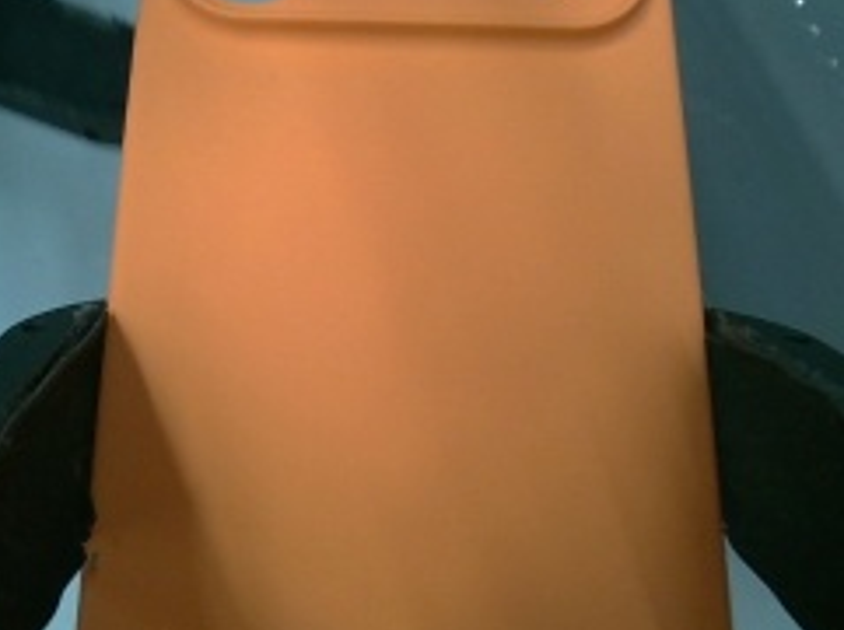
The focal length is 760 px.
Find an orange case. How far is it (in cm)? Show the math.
Pixel: (411, 530)
Edge pixels: (113, 290), (698, 290)
Size in the image = 698 - 113 = 585 px
Real size ~ 6.5 cm
Depth = focal length * real size / size in the image = 760 * 6.5 / 585 = 8.4 cm
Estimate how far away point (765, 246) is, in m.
0.167
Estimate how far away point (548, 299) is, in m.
0.084
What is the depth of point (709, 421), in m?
0.081
